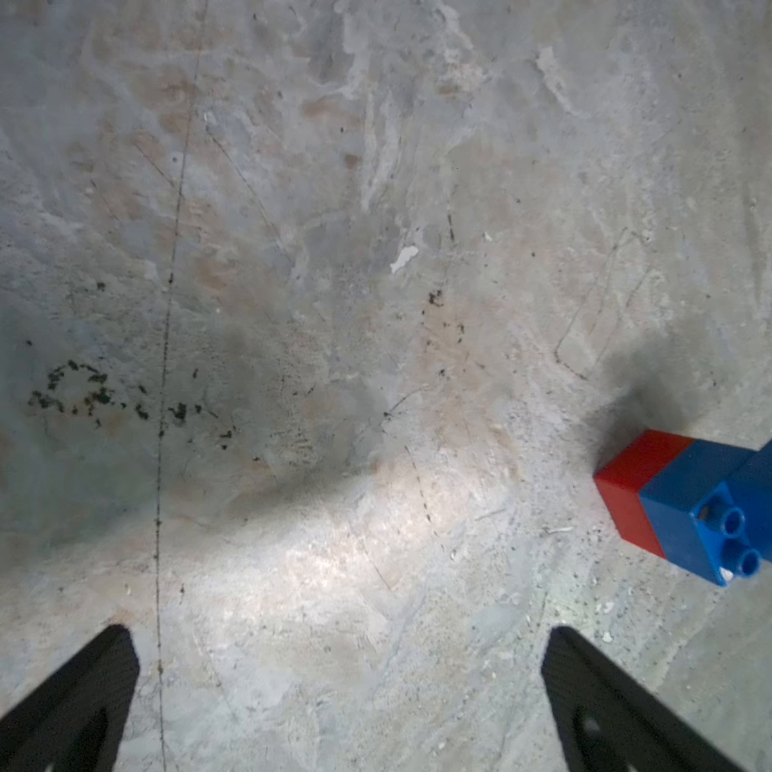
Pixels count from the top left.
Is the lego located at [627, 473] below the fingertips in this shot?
no
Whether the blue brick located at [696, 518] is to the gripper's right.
yes
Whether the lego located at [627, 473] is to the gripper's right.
yes
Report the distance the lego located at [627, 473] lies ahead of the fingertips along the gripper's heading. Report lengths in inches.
2.8in
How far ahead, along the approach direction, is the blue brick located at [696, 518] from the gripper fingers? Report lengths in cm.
4.3cm
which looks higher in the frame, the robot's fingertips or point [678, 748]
the robot's fingertips
